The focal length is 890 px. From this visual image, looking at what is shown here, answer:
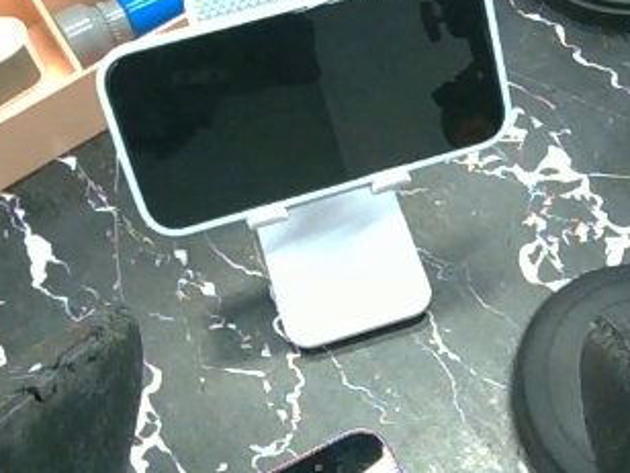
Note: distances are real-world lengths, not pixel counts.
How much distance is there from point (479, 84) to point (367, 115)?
4.6 centimetres

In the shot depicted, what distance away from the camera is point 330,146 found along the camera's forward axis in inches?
13.49

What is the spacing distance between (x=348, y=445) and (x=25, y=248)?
0.183m

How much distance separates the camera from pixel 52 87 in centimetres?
42.1

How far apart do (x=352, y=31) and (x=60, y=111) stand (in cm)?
17.1

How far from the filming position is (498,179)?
1.372 feet

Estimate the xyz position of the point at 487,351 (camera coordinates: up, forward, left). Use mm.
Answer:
(-49, 378, -75)

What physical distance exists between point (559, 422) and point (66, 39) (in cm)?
28.2

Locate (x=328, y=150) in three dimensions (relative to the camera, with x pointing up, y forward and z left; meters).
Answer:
(0.033, 0.344, -0.006)

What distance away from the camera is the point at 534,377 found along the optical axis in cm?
35.0

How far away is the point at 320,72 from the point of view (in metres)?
0.333

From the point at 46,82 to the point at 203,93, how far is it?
0.144 meters

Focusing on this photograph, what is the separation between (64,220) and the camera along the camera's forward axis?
0.434 m

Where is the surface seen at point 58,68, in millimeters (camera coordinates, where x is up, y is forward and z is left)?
(83, 444, 126)

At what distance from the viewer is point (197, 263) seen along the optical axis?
0.414 m

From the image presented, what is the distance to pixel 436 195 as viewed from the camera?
417 millimetres

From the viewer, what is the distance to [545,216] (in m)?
0.406

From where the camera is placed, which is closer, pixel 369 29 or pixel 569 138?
pixel 369 29

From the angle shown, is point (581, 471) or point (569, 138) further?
point (569, 138)

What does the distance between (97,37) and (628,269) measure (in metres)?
0.282
